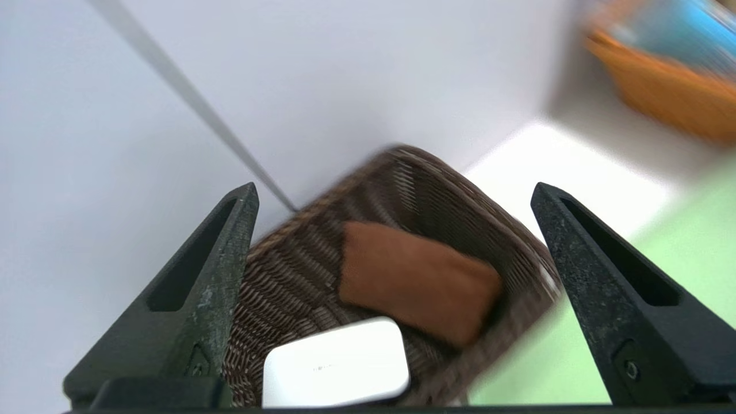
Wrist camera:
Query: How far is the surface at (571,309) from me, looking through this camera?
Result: 29.9cm
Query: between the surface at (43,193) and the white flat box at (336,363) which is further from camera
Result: the white flat box at (336,363)
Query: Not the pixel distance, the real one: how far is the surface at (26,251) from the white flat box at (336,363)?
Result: 23.4cm
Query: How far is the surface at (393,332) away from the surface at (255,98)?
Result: 21.3cm
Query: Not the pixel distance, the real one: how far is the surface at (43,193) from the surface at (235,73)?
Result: 14.3cm
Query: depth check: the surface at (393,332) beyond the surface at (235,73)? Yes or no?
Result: yes
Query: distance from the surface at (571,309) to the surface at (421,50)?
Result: 24.3cm
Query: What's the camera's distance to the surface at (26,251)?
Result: 24.8cm
